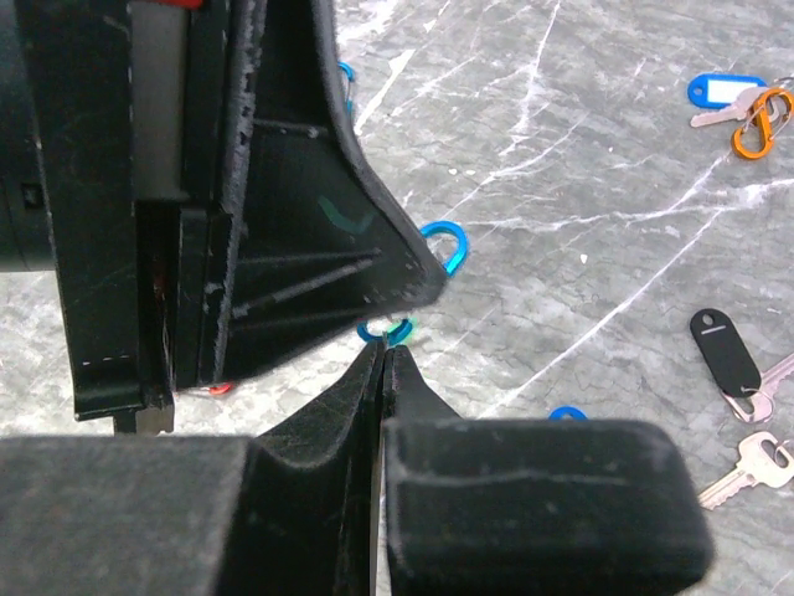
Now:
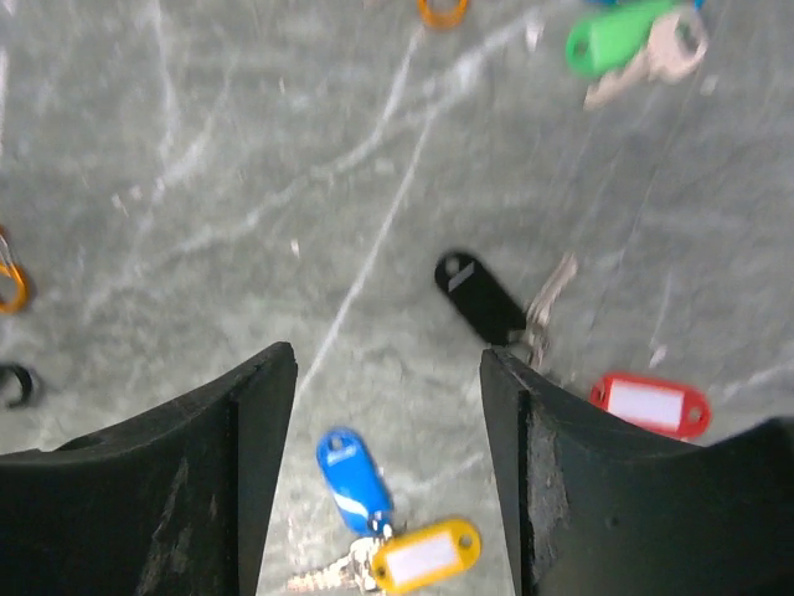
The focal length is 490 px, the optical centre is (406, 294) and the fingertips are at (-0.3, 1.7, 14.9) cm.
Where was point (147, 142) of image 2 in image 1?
[493, 145]
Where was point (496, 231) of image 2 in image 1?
[748, 309]
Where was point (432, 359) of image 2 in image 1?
[669, 383]
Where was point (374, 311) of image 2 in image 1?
[632, 328]
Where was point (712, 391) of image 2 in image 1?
out of view
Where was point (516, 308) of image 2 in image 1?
[754, 371]
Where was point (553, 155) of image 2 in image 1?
out of view
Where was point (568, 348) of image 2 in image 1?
[787, 421]
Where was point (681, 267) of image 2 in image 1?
out of view
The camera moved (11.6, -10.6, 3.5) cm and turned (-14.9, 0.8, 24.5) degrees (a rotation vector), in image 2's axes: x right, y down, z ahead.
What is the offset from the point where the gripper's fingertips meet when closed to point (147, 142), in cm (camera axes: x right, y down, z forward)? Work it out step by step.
Match in image 1: (493, 145)
Lens distortion: small
Corrected for the turn = (493, 145) rotated by (14.9, -0.8, -24.5) degrees = (389, -31)
Shift in x = 389 − 147 = 242 px
Pixels from centre = 389 − 406 = -17 px
Depth = (focal length × move right − pixels from centre × move ahead) / shift = (490 × 11.6 − (-17) × 3.5) / 242 = (5684 − (-59.5)) / 242 = 5743.5 / 242 = 23.7 cm
Right of the camera ≈ -12.7 cm
Down from the camera ≈ -7.5 cm
Offset = (right, down, depth) − fingertips = (-12.7, -7.5, 23.7) − (-0.3, 1.7, 14.9) = (-12.4, -9.2, 8.8) cm
Is that point where the fingertips would close? no
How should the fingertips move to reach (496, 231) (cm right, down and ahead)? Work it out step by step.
Match in image 1: (748, 309)
Lens distortion: small
Corrected for the turn = (748, 309) rotated by (14.9, -0.8, -24.5) degrees = (707, 31)
Shift in x = 707 − 496 = 211 px
Pixels from centre = 707 − 406 = 301 px
Depth = (focal length × move right − pixels from centre × move ahead) / shift = (490 × 11.6 − 301 × 3.5) / 211 = (5684 − 1053.5) / 211 = 4630.5 / 211 = 21.9 cm
Right of the camera = (x − centre x) × depth / focal length = (496 − 406) × 21.9 / 490 = 4.0 cm
Down from the camera = (y − centre y) × depth / focal length = (231 − 294) × 21.9 / 490 = -2.8 cm
Offset = (right, down, depth) − fingertips = (4.0, -2.8, 21.9) − (-0.3, 1.7, 14.9) = (4.3, -4.5, 7.0) cm
Is that point where the fingertips would close? no
